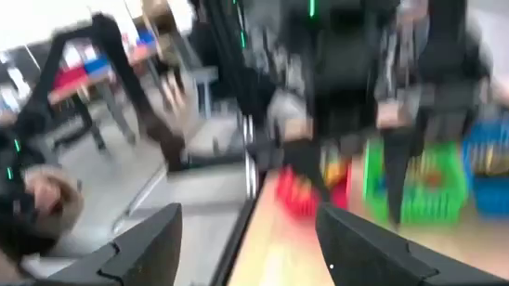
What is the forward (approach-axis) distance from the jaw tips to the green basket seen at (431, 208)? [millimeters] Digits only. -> 237
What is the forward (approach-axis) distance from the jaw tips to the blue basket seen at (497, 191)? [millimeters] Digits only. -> 219
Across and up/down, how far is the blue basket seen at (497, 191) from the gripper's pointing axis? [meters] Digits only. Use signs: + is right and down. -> (+0.305, +0.095)
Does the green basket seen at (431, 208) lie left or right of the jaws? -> right
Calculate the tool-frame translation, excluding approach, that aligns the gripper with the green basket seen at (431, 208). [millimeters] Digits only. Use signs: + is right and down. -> (+248, +127)
